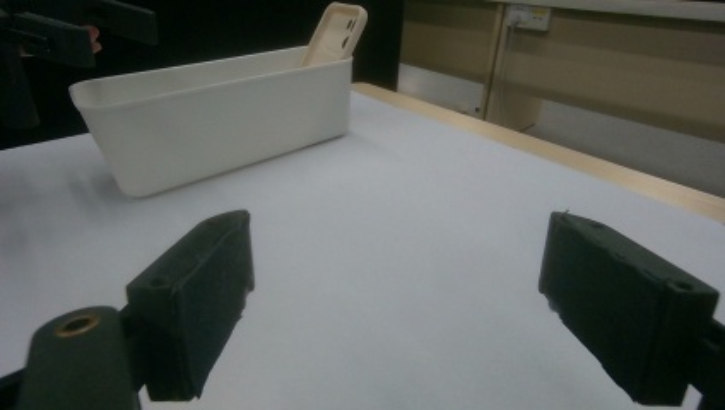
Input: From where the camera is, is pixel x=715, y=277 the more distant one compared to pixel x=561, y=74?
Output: no
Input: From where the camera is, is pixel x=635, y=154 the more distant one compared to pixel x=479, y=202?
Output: yes
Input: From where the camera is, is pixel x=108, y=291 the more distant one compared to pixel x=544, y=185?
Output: no
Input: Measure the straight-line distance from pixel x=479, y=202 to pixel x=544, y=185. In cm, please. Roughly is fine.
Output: The direct distance between pixel x=479, y=202 and pixel x=544, y=185 works out to 8 centimeters.
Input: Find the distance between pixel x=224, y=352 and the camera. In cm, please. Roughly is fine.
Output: From the viewpoint of this photo, pixel x=224, y=352 is 22 centimeters away.
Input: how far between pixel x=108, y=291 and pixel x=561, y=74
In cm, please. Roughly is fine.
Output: The distance from pixel x=108, y=291 to pixel x=561, y=74 is 175 centimeters.
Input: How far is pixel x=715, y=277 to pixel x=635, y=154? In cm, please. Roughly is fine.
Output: From pixel x=715, y=277 to pixel x=635, y=154 it is 206 centimeters.
